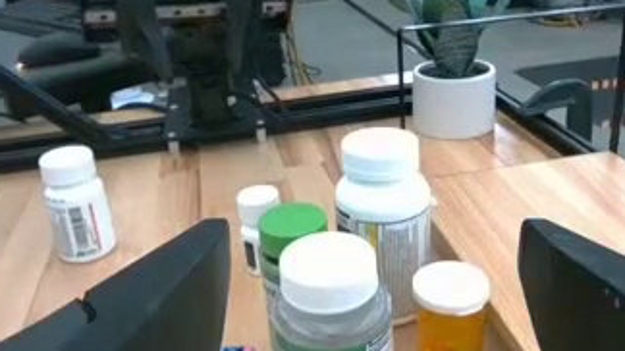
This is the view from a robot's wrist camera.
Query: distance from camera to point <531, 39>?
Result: around 382.5 cm
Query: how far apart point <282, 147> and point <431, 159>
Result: around 17.8 cm
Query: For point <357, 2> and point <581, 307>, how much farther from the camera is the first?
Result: around 432.6 cm
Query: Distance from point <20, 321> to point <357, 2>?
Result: around 418.9 cm
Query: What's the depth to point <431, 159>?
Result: around 68.6 cm
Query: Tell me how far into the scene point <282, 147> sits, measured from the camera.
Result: around 74.9 cm
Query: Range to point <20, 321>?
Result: around 48.4 cm
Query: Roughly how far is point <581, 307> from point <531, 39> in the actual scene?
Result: around 406.2 cm
